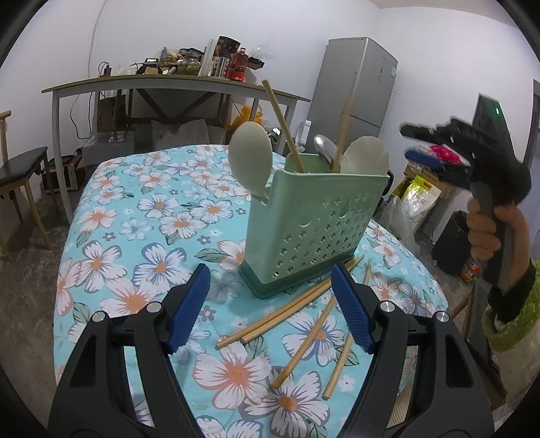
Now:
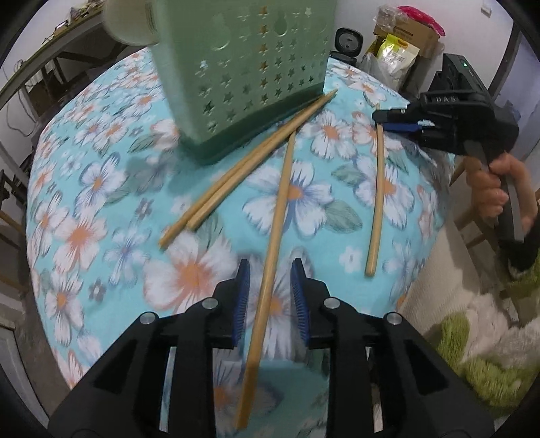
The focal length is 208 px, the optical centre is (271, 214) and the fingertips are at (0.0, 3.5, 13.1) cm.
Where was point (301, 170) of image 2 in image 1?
[327, 321]
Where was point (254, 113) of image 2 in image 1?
[304, 269]
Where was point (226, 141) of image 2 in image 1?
[279, 285]
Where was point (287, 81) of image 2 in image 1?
[333, 248]
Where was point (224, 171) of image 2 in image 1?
[274, 309]
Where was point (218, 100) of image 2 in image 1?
[287, 258]
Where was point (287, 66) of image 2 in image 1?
[337, 238]
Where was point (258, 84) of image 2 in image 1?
[315, 250]
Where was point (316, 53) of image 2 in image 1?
[359, 227]
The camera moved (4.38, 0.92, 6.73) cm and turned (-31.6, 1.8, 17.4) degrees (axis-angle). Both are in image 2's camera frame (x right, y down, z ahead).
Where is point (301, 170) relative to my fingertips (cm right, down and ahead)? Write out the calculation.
Same point in image 1: (327, 321)
Lens distortion: too large to triangulate
Estimated depth ≈ 16.0 cm
Right of the camera = (x − centre x) × depth / focal length = (301 − 271) × 16.0 / 208 = 2.3 cm
Down from the camera = (y − centre y) × depth / focal length = (170 − 214) × 16.0 / 208 = -3.4 cm
From the fingertips = (right, down, depth) − fingertips = (2.3, -3.4, 16.0) − (0.0, 3.5, 13.1) = (2.3, -6.9, 2.9) cm
Between the fingers? no
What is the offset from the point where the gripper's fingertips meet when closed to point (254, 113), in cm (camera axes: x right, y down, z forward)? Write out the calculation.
Same point in image 1: (304, 269)
Lens distortion: too large to triangulate
Estimated depth ≈ 16.7 cm
Right of the camera ≈ -1.4 cm
Down from the camera ≈ -8.9 cm
From the fingertips = (right, down, depth) − fingertips = (-1.4, -8.9, 16.7) − (0.0, 3.5, 13.1) = (-1.4, -12.4, 3.6) cm
Between the fingers? no
